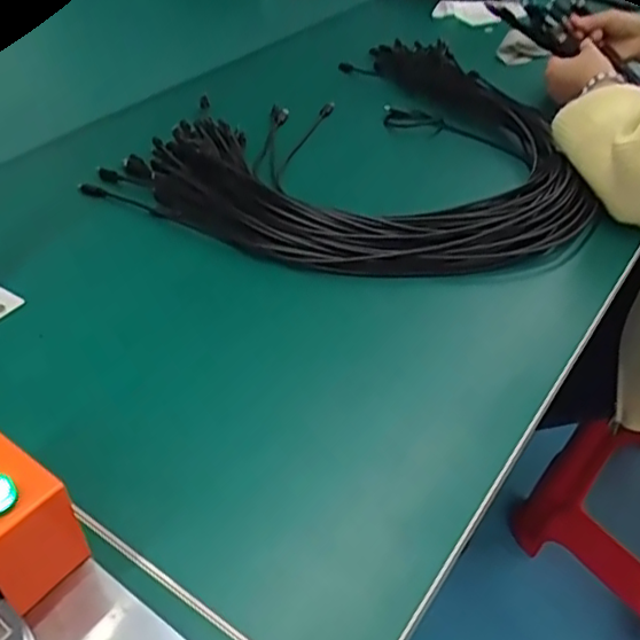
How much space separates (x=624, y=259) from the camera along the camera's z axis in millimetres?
659

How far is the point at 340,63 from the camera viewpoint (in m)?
1.009

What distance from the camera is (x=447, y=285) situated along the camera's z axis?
24.22 inches

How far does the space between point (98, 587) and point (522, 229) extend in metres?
0.477

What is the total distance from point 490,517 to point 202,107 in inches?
34.08

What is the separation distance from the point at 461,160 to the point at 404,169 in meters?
0.085

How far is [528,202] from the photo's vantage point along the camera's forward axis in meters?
0.653

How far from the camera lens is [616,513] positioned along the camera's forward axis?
1.347 m

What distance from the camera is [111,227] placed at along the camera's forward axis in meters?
0.664

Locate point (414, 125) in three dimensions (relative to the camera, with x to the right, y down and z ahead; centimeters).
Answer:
(12.2, -25.1, 86.6)

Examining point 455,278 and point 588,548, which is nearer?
point 455,278

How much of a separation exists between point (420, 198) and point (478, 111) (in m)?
0.138

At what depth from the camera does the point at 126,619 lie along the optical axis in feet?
1.124

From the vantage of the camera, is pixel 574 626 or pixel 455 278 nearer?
pixel 455 278

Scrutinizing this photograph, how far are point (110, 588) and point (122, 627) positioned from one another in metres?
0.023

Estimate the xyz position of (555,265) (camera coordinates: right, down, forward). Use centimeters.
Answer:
(22.3, -5.1, 63.4)

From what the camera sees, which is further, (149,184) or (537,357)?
(149,184)

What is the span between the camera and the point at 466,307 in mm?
625

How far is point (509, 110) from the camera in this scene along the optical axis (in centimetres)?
84.1

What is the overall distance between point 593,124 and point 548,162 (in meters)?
0.057

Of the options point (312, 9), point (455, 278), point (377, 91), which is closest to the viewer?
point (455, 278)

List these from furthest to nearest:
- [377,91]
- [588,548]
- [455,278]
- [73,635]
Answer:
[588,548] → [377,91] → [455,278] → [73,635]

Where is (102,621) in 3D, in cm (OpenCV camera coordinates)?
(-11.1, 15.3, 34.2)
